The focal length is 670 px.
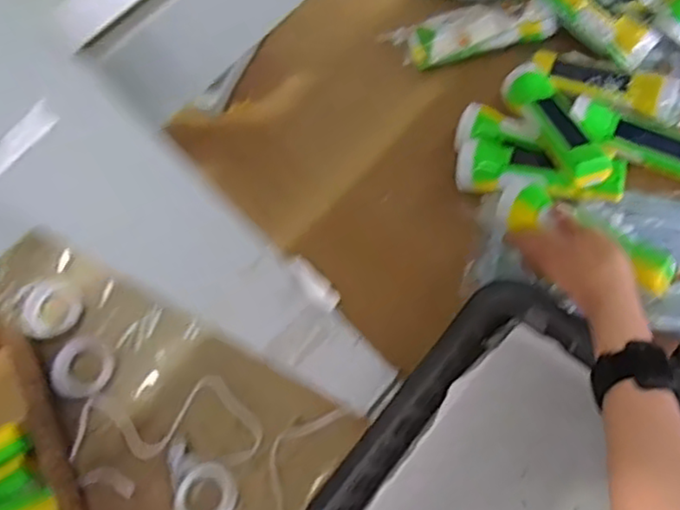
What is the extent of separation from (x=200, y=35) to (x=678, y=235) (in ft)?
1.770

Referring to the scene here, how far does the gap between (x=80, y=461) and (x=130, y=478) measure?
0.176ft

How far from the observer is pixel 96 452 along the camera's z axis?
0.751 metres

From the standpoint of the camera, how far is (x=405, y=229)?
72.7 centimetres

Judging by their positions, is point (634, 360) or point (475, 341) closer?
point (634, 360)

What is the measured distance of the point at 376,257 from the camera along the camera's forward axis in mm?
728

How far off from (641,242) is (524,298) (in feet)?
0.559

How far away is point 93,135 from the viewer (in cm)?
19.7

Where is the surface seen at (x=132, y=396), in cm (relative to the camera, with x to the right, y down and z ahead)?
(-19.0, 13.7, 74.5)

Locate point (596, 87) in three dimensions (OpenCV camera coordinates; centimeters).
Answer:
(28.0, -18.4, 68.8)

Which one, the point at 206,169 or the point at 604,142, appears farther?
the point at 206,169

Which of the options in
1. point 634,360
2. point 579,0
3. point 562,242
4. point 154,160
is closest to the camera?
point 154,160

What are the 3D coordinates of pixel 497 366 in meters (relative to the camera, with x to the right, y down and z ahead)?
(0.150, 0.106, 0.624)

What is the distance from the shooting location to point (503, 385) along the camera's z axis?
0.621m

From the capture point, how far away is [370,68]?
81.6 cm

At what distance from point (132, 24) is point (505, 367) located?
48.7cm

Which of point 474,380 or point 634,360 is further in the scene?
point 474,380

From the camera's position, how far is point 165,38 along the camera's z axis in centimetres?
23.7

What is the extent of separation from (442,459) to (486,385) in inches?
3.04

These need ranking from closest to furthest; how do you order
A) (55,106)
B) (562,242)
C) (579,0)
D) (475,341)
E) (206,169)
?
1. (55,106)
2. (562,242)
3. (475,341)
4. (579,0)
5. (206,169)

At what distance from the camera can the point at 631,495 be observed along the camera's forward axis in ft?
1.169

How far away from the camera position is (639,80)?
2.225 feet

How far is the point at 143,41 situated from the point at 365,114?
59.2 cm
